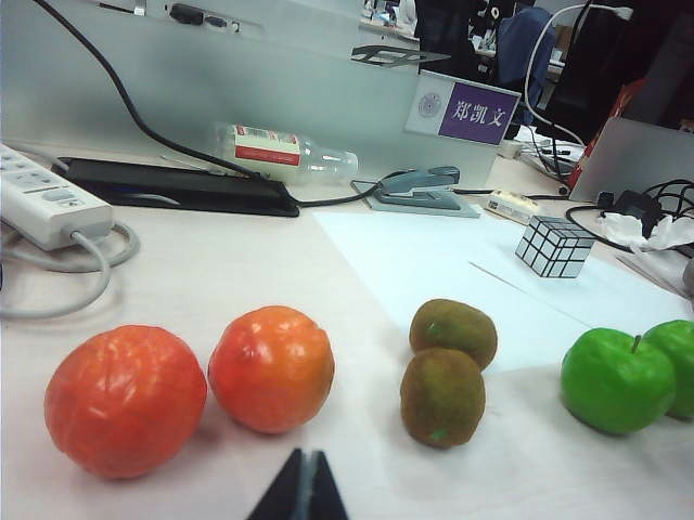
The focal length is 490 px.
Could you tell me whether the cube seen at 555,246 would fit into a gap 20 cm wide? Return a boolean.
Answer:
True
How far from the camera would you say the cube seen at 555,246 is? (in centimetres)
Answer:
59.8
